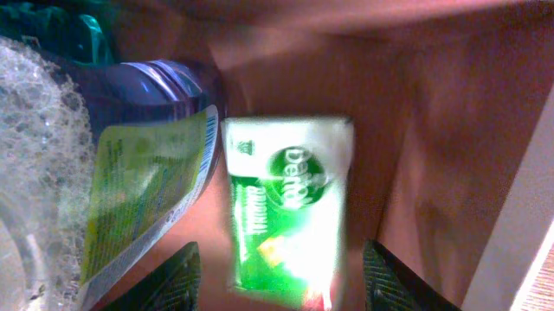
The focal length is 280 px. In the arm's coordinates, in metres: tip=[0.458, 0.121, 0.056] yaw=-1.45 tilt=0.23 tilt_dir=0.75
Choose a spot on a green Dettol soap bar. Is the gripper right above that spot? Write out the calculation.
Green Dettol soap bar: pixel (287, 152)
Where the gripper would land: (283, 217)
Offset right in the picture ≈ 0.002 m
Offset up in the picture ≈ 0.029 m
Picture right, in the arm's axes = (cos(yaw), sin(yaw)) = (cos(-1.45), sin(-1.45)) = (0.121, -0.993)
Picture up, in the arm's axes = (-sin(yaw), cos(yaw)) = (0.993, 0.121)
Move = offset right × picture right + offset up × picture up = 0.002 × (0.121, -0.993) + 0.029 × (0.993, 0.121) = (0.029, 0.002) m
New position = tip + move = (0.458, 0.121) + (0.029, 0.002) = (0.487, 0.123) m
Distance to move = √(0.029² + 0.002²) = 0.029 m
Lined up (within 0.02 m)? 0.029 ≥ 0.02, so no
